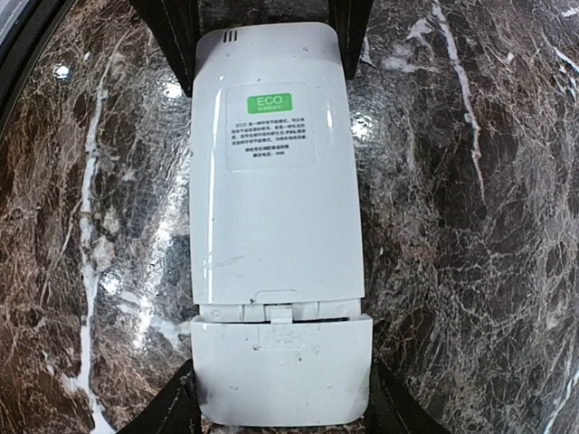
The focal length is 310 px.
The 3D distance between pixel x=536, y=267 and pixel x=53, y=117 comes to 24.1 cm.
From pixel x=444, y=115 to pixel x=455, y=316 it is 8.4 cm.
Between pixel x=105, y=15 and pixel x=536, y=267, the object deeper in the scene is pixel x=105, y=15.
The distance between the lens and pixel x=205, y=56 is 10.2 cm.
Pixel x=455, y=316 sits 10.6 cm from the camera.
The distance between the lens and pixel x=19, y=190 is 11.6 cm.
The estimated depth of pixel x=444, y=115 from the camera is 11.6 cm.
